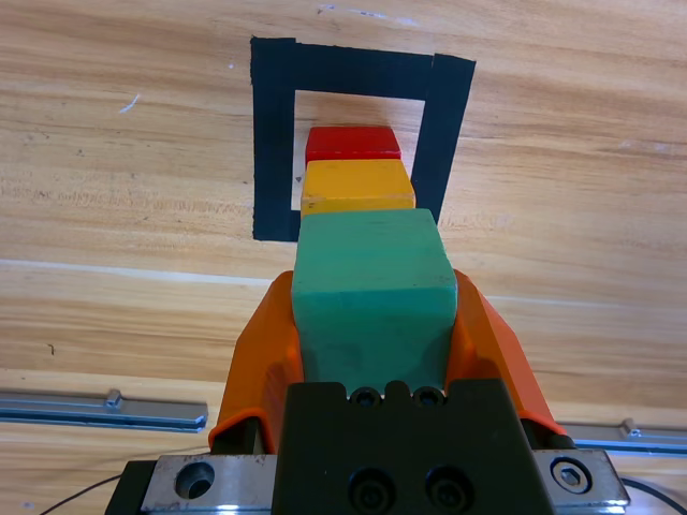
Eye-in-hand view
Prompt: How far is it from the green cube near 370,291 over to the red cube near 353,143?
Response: 3.9 in

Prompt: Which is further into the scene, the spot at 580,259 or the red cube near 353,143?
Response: the spot at 580,259

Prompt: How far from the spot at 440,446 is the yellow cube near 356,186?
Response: 3.9 in

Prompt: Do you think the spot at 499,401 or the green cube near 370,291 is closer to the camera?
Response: the spot at 499,401

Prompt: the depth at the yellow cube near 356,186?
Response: 5.9 in

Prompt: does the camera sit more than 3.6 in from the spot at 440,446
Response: no

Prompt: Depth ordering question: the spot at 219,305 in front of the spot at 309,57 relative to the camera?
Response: no

